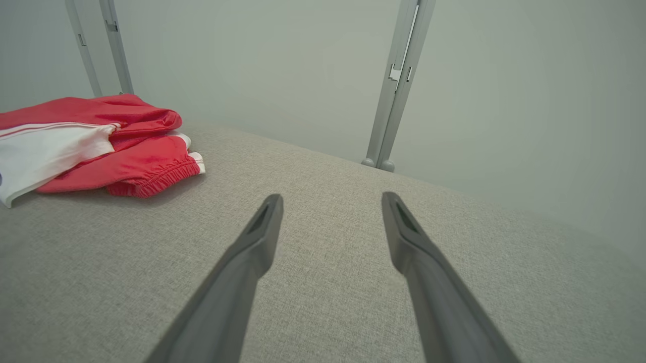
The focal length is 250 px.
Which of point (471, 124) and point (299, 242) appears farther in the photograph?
point (471, 124)

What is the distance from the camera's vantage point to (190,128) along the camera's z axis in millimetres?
444

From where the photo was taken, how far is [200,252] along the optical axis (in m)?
0.216

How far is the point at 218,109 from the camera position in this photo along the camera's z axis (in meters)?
0.800

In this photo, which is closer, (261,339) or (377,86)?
(261,339)

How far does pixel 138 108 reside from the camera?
353mm

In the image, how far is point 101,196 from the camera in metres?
0.263

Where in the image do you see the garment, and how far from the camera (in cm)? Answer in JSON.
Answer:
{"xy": [91, 146], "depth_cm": 29.2}

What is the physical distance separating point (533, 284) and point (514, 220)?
125 mm

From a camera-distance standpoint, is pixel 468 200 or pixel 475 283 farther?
pixel 468 200

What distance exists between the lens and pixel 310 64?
0.635 meters

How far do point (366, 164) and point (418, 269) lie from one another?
64.3 cm

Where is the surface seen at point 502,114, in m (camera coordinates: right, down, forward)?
(0.407, -0.148, 0.553)

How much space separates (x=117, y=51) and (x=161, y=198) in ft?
2.985

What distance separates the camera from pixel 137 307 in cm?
17.5

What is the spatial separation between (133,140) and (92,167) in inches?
3.03

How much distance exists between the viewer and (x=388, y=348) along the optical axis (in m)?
0.170

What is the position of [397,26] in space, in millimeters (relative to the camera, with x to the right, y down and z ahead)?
(162, -333, 536)
